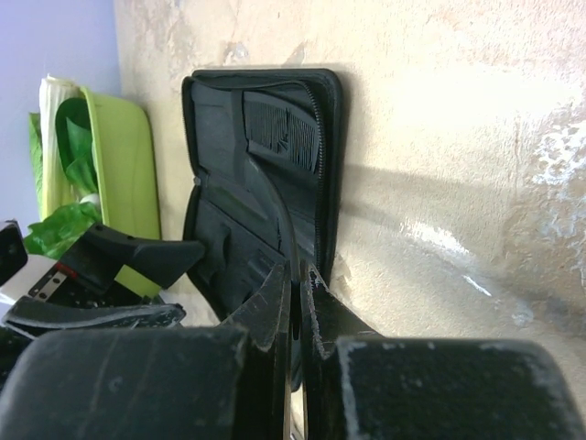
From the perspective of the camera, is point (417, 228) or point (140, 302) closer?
point (417, 228)

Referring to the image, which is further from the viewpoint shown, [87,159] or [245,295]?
[87,159]

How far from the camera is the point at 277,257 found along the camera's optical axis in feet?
0.85

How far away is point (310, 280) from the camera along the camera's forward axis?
11.7cm

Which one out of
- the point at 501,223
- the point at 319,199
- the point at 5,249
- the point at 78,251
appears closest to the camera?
the point at 501,223

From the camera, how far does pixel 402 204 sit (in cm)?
17.5

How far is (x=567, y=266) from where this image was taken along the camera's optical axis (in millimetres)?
121

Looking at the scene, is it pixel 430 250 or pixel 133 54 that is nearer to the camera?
pixel 430 250

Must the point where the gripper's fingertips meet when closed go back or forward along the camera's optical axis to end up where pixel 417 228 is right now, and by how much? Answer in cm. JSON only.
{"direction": "forward", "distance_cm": 2.0}

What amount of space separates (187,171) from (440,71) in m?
0.34

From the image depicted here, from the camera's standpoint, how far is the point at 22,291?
0.29m

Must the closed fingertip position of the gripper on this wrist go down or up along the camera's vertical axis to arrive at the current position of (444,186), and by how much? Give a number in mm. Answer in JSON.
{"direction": "up", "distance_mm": 35}

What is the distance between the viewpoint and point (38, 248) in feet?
1.51

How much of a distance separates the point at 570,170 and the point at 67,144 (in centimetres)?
56.6

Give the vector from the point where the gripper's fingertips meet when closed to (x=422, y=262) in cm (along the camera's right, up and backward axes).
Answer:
(5.9, 0.0, -2.1)

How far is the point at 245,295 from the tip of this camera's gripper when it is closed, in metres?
0.17

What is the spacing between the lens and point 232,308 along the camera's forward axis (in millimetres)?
322

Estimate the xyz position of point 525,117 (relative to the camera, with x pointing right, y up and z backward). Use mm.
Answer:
(79, 38, -126)

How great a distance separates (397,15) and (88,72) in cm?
68.1

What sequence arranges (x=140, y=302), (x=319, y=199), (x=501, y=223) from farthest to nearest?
(x=140, y=302) → (x=319, y=199) → (x=501, y=223)

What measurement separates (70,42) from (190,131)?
1.515 feet

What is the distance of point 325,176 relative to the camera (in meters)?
0.20

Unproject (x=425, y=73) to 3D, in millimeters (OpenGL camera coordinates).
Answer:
(54, 66, -155)

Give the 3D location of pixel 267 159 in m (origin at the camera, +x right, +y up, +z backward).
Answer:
(-0.022, 0.046, -0.250)

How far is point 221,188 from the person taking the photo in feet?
1.08

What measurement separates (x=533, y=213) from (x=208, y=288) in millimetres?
300

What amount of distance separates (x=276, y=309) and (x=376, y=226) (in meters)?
0.11
